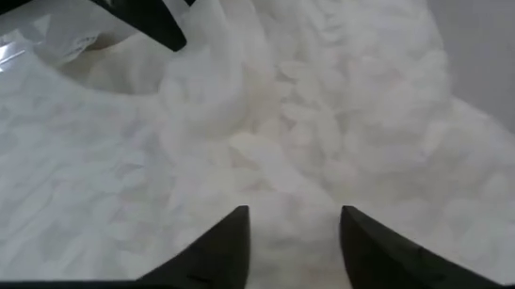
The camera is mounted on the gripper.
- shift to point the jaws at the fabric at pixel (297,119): right by 0.7 cm; up by 2.4 cm
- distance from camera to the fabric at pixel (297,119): 15.7 cm
